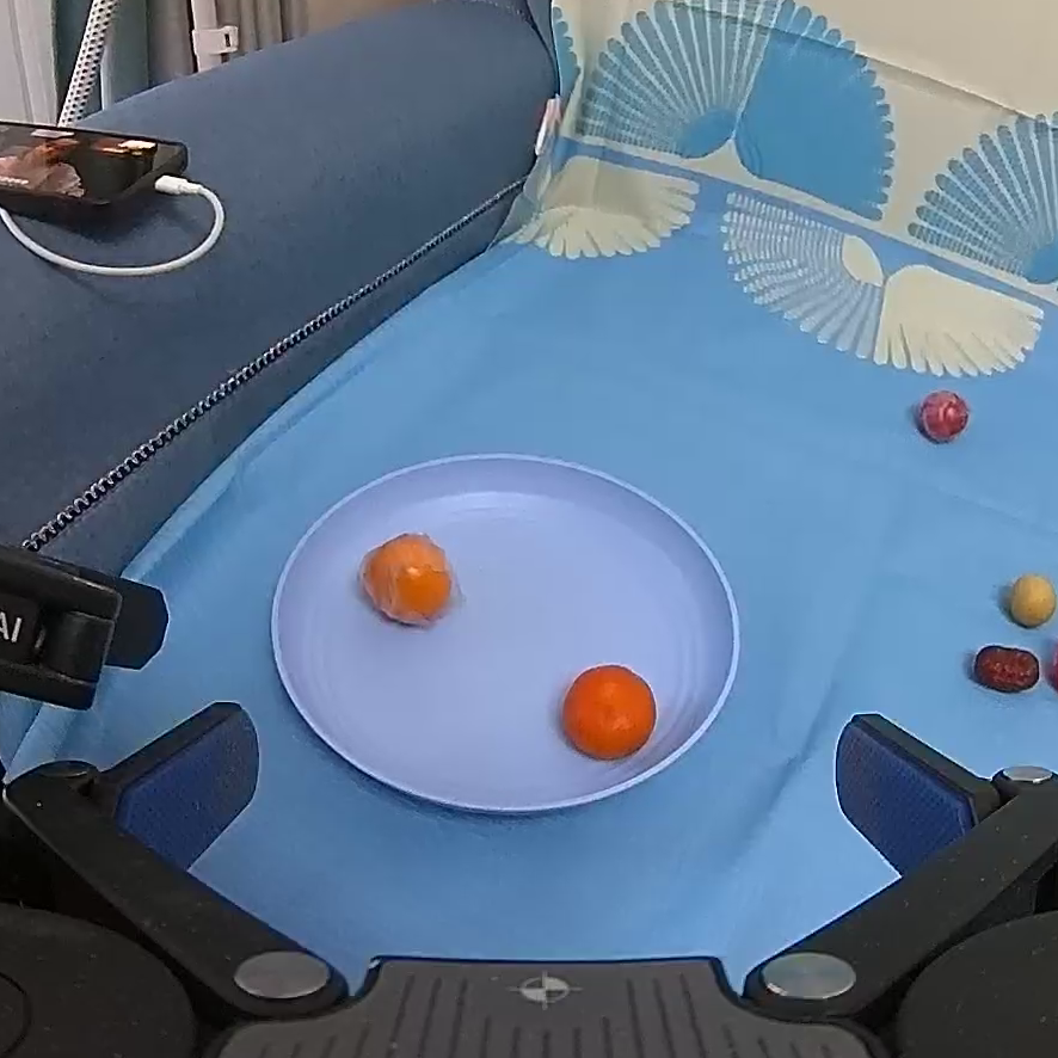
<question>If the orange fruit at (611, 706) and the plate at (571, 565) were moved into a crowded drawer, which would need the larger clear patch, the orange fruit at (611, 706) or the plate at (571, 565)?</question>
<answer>the plate</answer>
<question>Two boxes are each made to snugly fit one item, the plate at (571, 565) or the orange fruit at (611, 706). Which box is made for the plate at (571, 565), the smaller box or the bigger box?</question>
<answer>the bigger box</answer>
